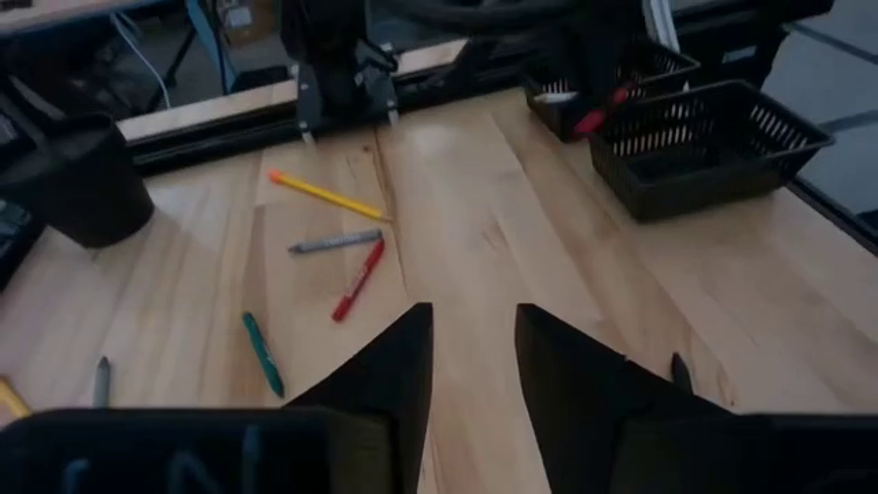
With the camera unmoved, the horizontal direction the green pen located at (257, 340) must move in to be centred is right.
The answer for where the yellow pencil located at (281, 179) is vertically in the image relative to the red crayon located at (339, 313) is up.
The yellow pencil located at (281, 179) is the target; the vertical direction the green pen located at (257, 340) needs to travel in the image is up.
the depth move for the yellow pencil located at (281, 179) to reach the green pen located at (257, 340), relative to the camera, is closer
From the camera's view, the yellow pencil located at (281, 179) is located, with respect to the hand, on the left.
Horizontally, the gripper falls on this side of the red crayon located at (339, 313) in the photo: right
